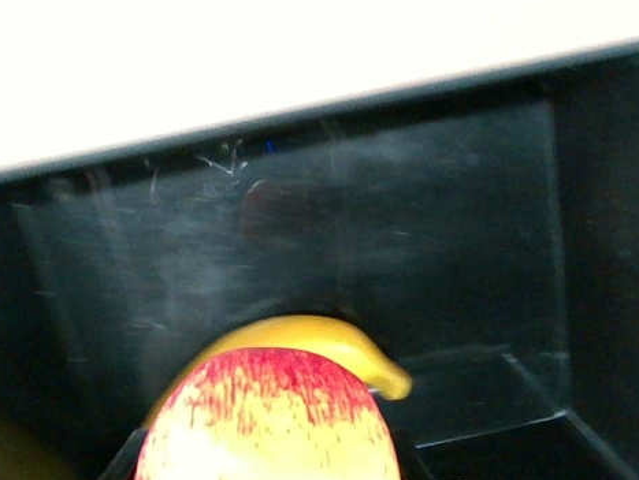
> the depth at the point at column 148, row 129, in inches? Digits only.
11.2
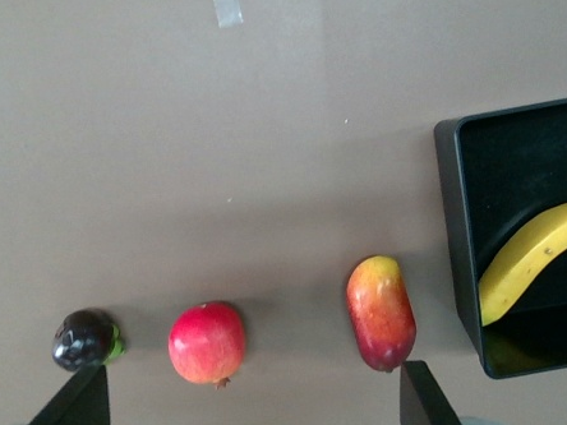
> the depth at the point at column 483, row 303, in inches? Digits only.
20.0
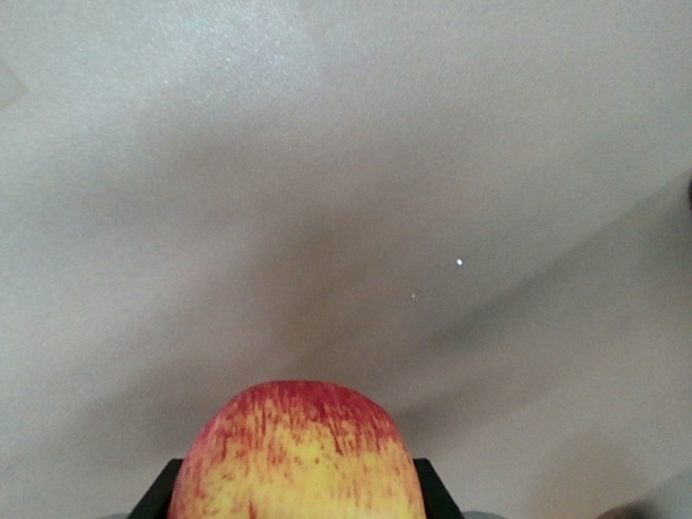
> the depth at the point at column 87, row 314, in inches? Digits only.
6.3
